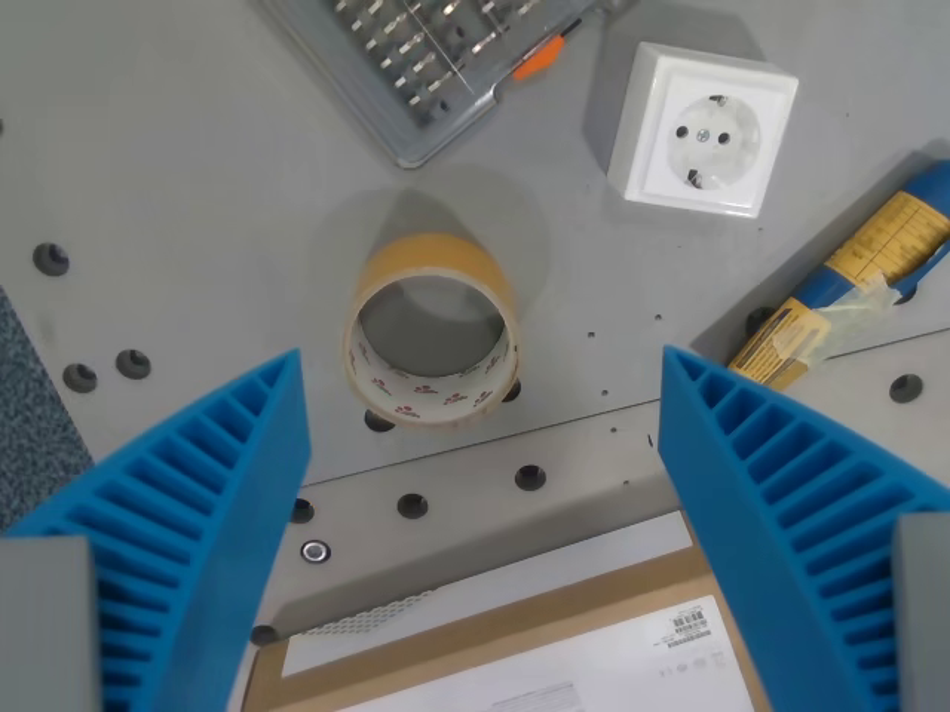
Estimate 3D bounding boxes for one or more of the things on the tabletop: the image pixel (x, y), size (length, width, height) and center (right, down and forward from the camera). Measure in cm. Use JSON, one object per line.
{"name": "white power socket", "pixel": [698, 131], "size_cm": [6.4, 6.2, 5.1], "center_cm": [9.8, -10.4, 40.5]}
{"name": "yellow tape roll", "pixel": [397, 396], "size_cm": [8.7, 8.2, 5.2], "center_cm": [-2.1, -1.5, 44.4]}

